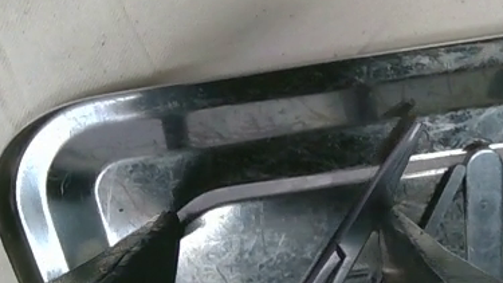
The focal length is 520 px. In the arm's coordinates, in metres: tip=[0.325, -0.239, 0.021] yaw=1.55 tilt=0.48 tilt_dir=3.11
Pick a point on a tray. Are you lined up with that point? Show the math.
Tray: at (260, 157)
Going straight down, the gripper lands at: (280, 213)
Gap right in the image ≈ -0.005 m
Gap up in the image ≈ 0.018 m
Image right, in the arm's axes = (cos(yaw), sin(yaw)) = (cos(1.55), sin(1.55)) = (0.021, 1.000)
Image up, in the arm's axes = (-sin(yaw), cos(yaw)) = (-1.000, 0.021)
Move = gap right × image right + gap up × image up = -0.005 × (0.021, 1.000) + 0.018 × (-1.000, 0.021) = (-0.018, -0.005) m
Target = tip + move = (0.325, -0.239) + (-0.018, -0.005) = (0.307, -0.244) m
Length of the move = √((-0.018)² + (-0.005)²) = 0.019 m
Lined up (within 0.02 m)? 0.019 < 0.02, so yes
